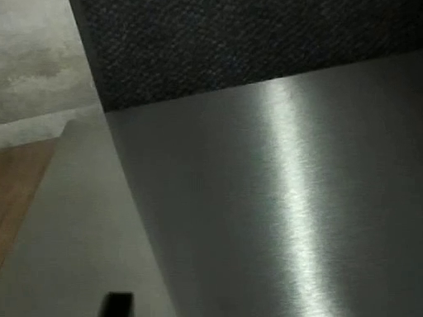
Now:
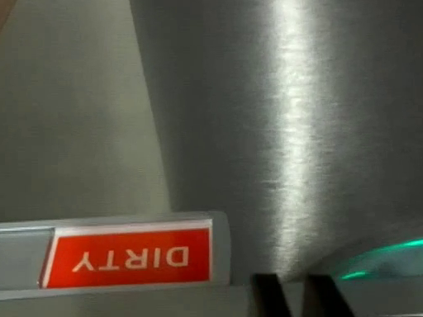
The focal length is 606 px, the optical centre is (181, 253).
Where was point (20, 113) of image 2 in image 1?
[24, 304]
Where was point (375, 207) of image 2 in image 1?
out of view
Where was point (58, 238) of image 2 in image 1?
out of view
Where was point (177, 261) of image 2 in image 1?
out of view
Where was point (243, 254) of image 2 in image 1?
out of view
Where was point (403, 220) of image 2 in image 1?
out of view
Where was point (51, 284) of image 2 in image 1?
out of view
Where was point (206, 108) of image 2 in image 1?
[149, 290]
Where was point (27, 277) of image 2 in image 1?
out of view
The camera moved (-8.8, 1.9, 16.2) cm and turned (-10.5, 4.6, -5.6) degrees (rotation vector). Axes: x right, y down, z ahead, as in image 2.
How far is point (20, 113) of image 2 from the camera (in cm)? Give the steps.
Match in image 1: (24, 304)
Lens distortion: small
Corrected for the turn = (24, 304) rotated by (10.5, -4.6, 5.6) degrees = (-29, 174)
Disparity in y = 174 - 113 = 61 px
Pixels from centre = 174 - 253 = -79 px
Depth = (focal length * move down - pixels from centre * move ahead) / disparity = (606 * 1.9 - (-79) * 16.2) / 61 = (1151.4 - (-1279.8)) / 61 = 2431.2 / 61 = 39.9 cm
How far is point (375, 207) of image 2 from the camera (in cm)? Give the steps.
Match in image 1: out of view, so can't triangulate
Depth ~ 30.3 cm
